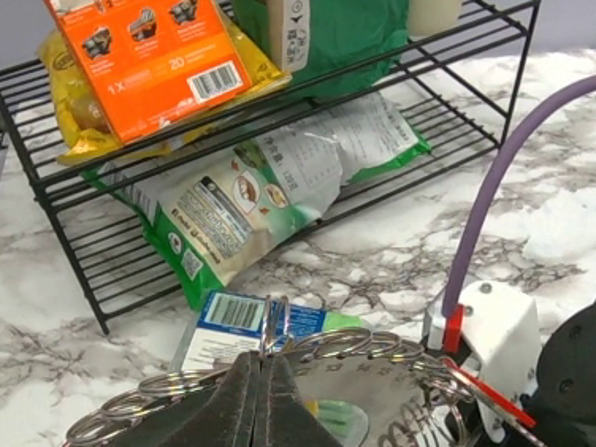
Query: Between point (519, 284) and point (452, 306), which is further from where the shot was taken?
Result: Point (519, 284).
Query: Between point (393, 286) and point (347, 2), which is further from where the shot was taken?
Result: Point (393, 286).
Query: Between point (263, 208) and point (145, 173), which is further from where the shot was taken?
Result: Point (263, 208).
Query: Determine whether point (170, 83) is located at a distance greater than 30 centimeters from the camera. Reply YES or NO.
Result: YES.
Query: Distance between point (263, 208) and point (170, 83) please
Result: 13.3 centimeters.
